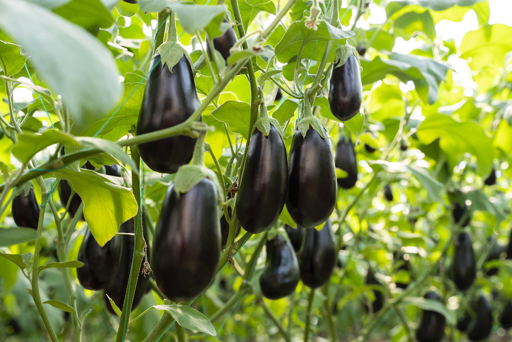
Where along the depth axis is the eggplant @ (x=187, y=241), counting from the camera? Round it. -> Approximately 27 inches.
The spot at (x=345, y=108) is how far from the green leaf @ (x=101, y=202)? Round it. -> Estimated: 18 inches.
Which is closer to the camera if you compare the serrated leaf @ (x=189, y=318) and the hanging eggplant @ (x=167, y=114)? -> I'd say the hanging eggplant.
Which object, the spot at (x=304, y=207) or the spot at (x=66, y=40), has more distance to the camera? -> The spot at (x=304, y=207) is further away.
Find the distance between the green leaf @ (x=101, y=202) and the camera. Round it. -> 35 inches from the camera.
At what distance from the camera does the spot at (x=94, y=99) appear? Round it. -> Close to 20 inches.
